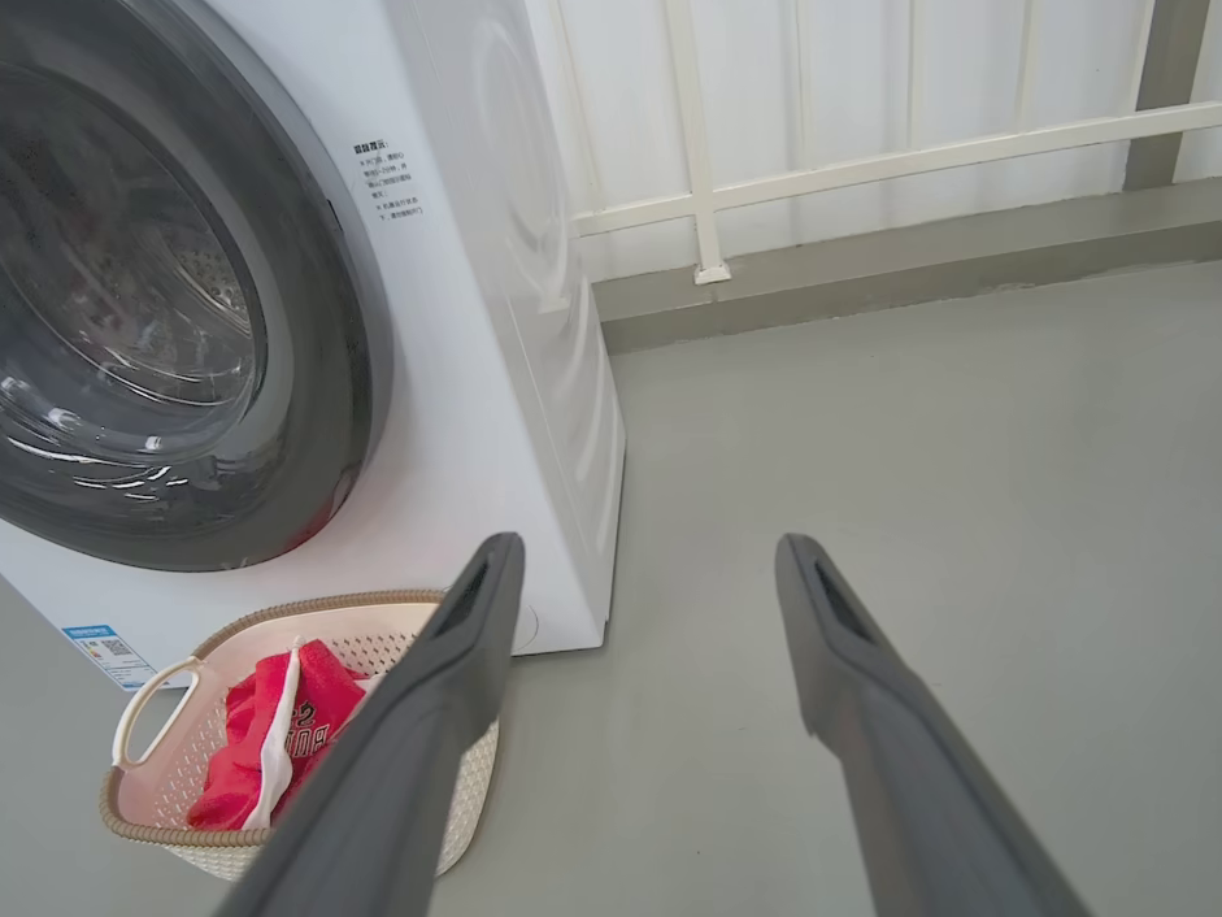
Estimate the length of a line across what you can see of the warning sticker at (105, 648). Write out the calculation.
True size: about 9.7 cm
Opposite edges: (83, 626), (142, 685)
Size in the image = sqrt((142 - 83)^2 + (685 - 626)^2) = 83 px
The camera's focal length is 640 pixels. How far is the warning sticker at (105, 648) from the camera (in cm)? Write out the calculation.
Distance = focal length * true size / size in the image = 640 * 9.7 / 83 = 74.8 cm
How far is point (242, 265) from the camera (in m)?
0.419
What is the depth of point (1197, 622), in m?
0.585
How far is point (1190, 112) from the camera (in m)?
1.179
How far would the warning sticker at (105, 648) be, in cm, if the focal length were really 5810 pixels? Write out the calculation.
Distance = focal length * true size / size in the image = 5810 * 9.7 / 83 = 679.0 cm
